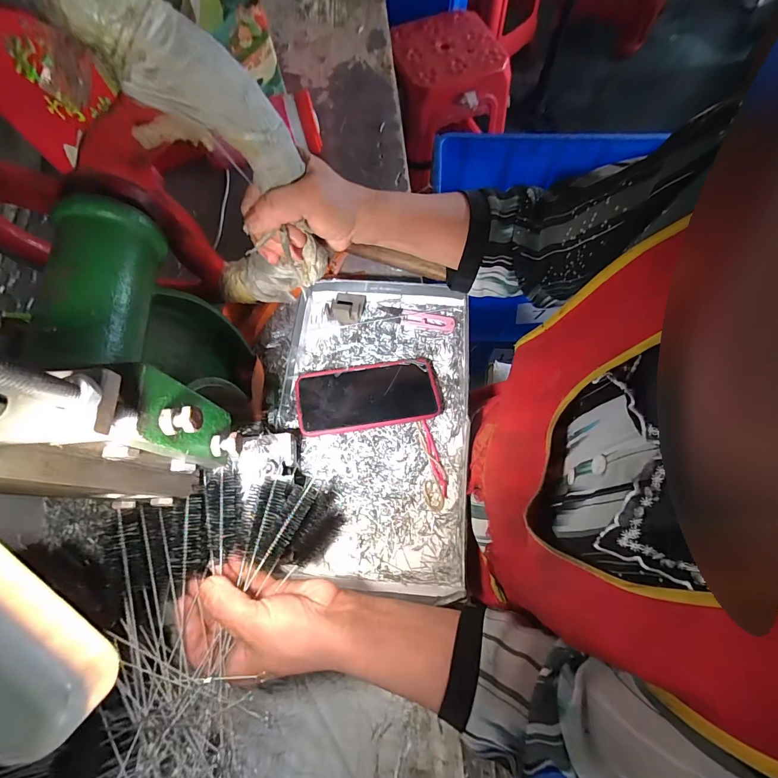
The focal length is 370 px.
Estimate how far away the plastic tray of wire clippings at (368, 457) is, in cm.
43.0
